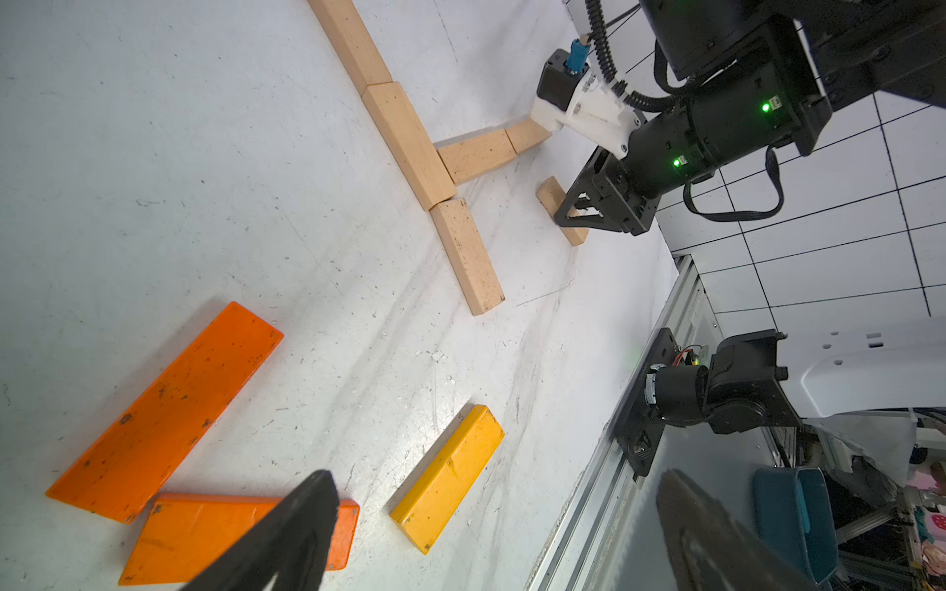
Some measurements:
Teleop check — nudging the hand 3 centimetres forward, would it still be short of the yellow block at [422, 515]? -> yes
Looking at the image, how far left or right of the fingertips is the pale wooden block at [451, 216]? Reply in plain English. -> Roughly 2.9 centimetres to the left for the pale wooden block at [451, 216].
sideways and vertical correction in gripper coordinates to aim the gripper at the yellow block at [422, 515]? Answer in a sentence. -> The gripper should go 4.2 centimetres to the left and 11.8 centimetres down.
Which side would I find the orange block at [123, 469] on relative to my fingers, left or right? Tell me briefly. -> Pretty sure it's left.
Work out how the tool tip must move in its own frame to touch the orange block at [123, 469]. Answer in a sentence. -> You'd move 14.8 centimetres to the left, 3.1 centimetres down and 2.8 centimetres forward.
